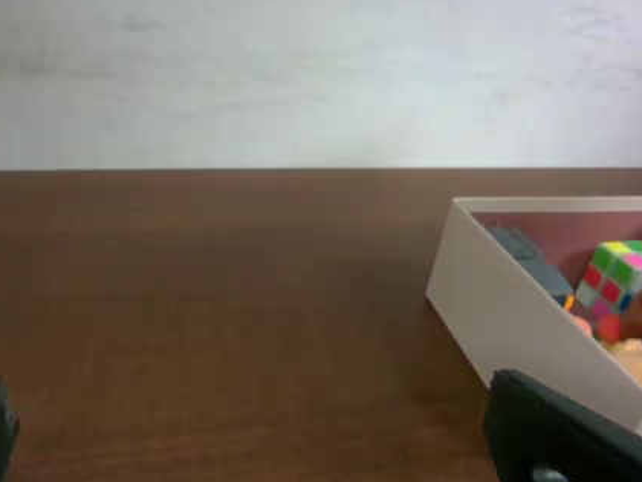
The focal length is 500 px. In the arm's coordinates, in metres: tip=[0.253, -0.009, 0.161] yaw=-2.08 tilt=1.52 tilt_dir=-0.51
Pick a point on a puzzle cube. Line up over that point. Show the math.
Puzzle cube: at (635, 265)
Spot straight below the gripper: below the image
Error right in the image ≈ 0.292 m
Error up in the image ≈ 0.243 m
Image right, in the arm's axes = (cos(yaw), sin(yaw)) = (cos(-2.08), sin(-2.08)) = (-0.487, -0.873)
Image up, in the arm's axes = (-sin(yaw), cos(yaw)) = (0.873, -0.487)
Move = error right × image right + error up × image up = 0.292 × (-0.487, -0.873) + 0.243 × (0.873, -0.487) = (0.070, -0.373) m
Target = tip + move = (0.253, -0.009) + (0.070, -0.373) = (0.323, -0.382) m
Distance to move = √(0.070² + (-0.373)²) = 0.380 m
Lined up already (within 0.02 m)? 0.380 ≥ 0.02, so no
